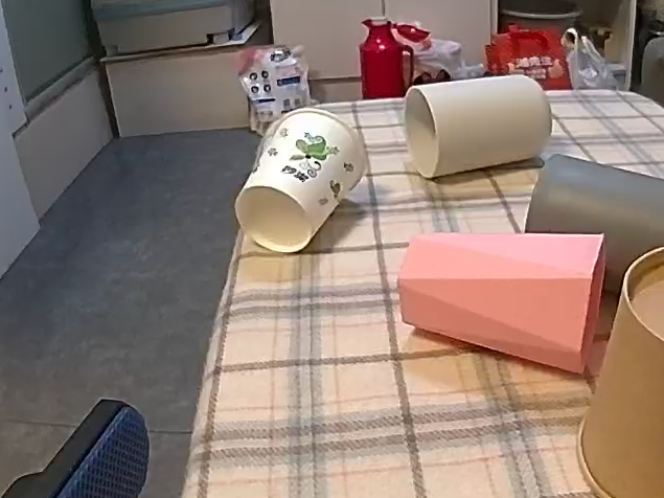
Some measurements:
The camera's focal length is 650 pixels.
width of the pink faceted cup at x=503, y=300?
about 5.8 centimetres

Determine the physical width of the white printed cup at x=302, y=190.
about 6.6 centimetres

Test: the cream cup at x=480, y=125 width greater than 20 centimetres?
no

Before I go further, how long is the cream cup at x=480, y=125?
about 11.8 centimetres

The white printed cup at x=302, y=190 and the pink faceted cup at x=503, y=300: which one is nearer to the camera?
the pink faceted cup

